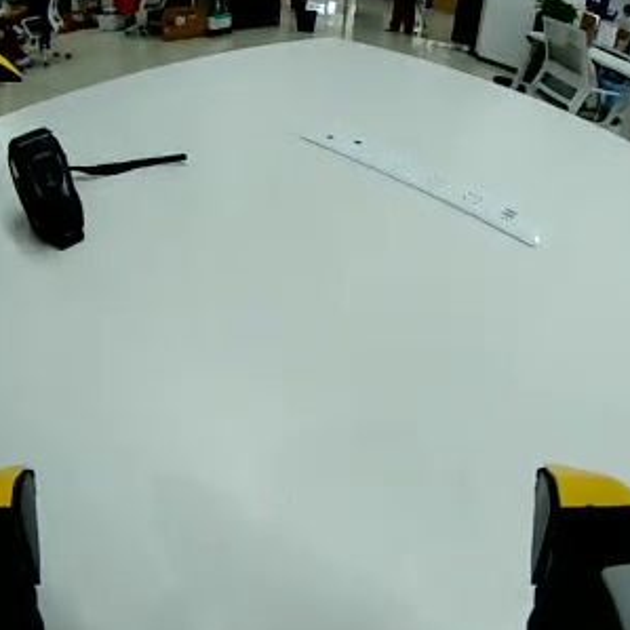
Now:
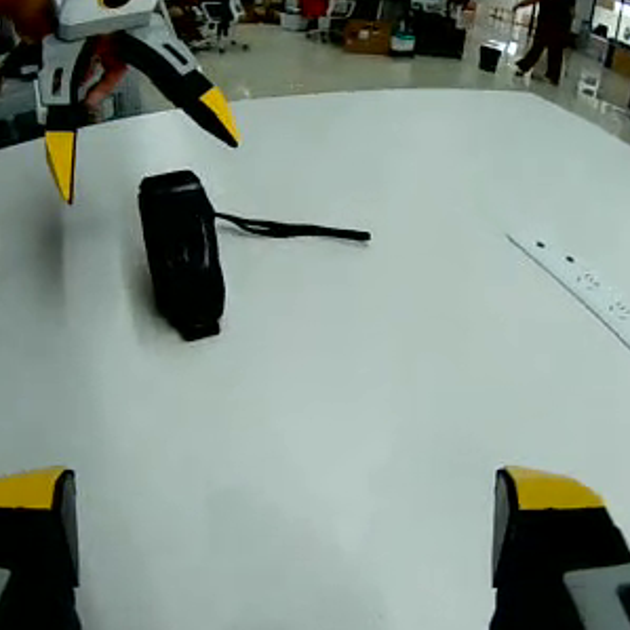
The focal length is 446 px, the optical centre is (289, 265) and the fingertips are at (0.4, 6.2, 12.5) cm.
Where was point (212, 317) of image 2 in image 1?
[77, 227]
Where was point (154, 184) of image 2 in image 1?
[18, 141]
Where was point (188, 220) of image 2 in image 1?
[48, 158]
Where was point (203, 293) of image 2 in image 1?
[67, 211]
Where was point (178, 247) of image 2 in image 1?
[43, 177]
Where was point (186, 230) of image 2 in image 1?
[48, 165]
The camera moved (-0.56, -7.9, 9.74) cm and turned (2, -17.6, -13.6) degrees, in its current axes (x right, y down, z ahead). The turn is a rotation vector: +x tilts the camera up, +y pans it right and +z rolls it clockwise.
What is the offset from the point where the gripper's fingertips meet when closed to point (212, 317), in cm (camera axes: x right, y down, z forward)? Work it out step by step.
In image 1: (77, 227)
Lens distortion: too large to triangulate
Estimated depth ≈ 28.3 cm
Right of the camera = (x − centre x) × depth / focal length = (212 − 289) × 28.3 / 446 = -4.9 cm
Down from the camera = (y − centre y) × depth / focal length = (317 − 265) × 28.3 / 446 = 3.3 cm
Offset = (right, down, depth) − fingertips = (-4.9, 3.3, 28.3) − (0.4, 6.2, 12.5) = (-5.3, -2.9, 15.8) cm
Would closing now pinch that exact spot? no
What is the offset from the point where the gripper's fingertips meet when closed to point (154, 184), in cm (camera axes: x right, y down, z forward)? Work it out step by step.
In image 1: (18, 141)
Lens distortion: too large to triangulate
Estimated depth ≈ 27.3 cm
Right of the camera ≈ -8.6 cm
Down from the camera ≈ -5.2 cm
Offset = (right, down, depth) − fingertips = (-8.6, -5.2, 27.3) − (0.4, 6.2, 12.5) = (-9.0, -11.4, 14.8) cm
Would closing now pinch that exact spot? no
